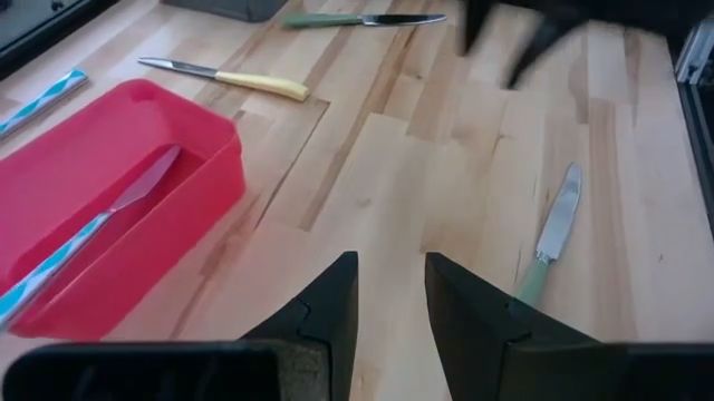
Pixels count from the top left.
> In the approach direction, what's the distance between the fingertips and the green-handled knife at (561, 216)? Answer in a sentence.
The axial distance from the jaws to the green-handled knife at (561, 216) is 189 millimetres.
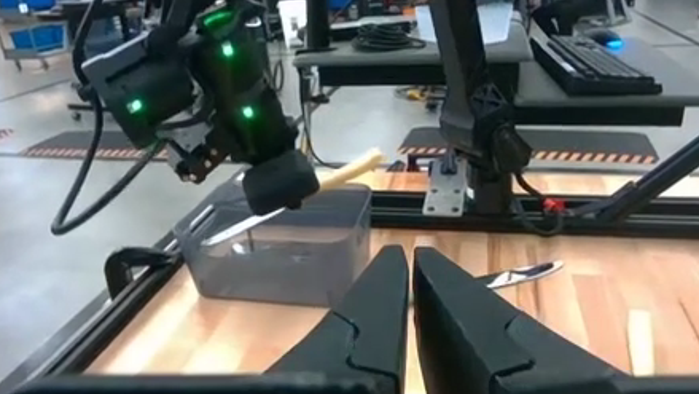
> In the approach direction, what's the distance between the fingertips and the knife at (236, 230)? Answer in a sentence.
The axial distance from the jaws to the knife at (236, 230) is 385 millimetres.
